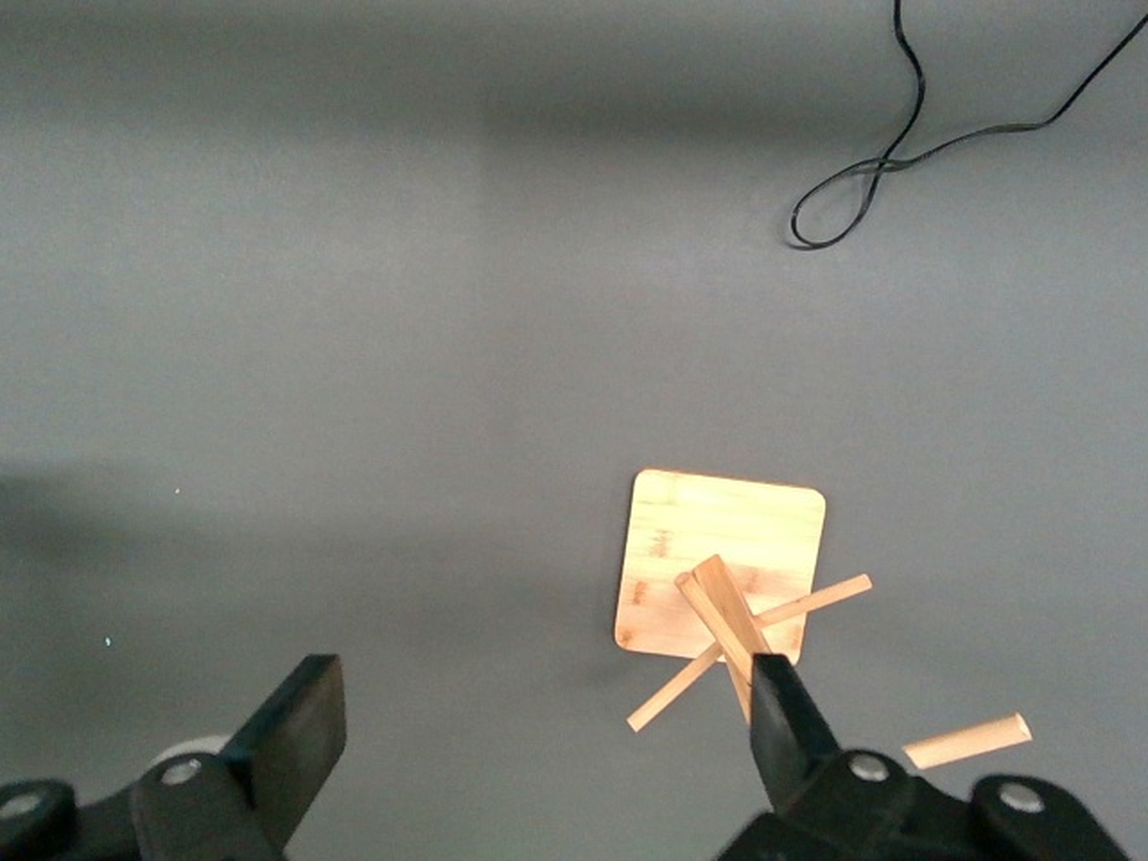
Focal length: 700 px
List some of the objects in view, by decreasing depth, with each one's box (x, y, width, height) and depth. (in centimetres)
square wooden board: [615, 470, 210, 194], 58.0 cm
wooden stick: [692, 556, 79, 167], 54.7 cm
wooden stick: [628, 574, 244, 158], 49.6 cm
wooden stick: [674, 570, 78, 110], 36.1 cm
wooden stick: [902, 712, 129, 58], 26.0 cm

